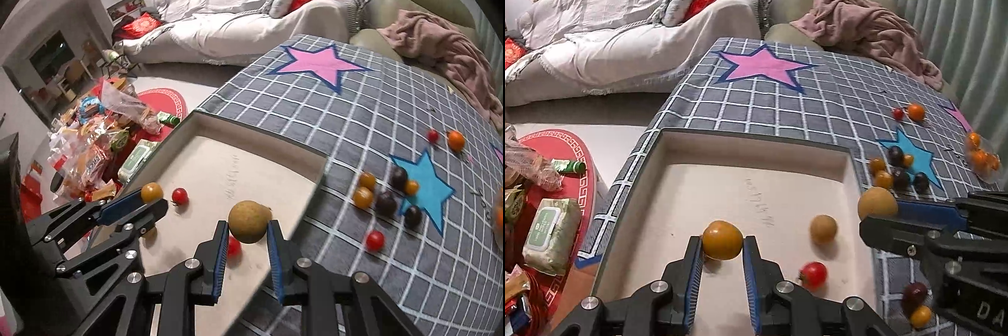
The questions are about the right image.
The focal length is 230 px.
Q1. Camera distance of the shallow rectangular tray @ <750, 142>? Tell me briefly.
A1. I'd say 23.4 cm.

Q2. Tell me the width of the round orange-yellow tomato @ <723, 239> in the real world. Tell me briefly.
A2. 2.1 cm

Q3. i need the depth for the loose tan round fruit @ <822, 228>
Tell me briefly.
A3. Approximately 17.1 cm.

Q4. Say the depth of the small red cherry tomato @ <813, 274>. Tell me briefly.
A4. About 15.2 cm.

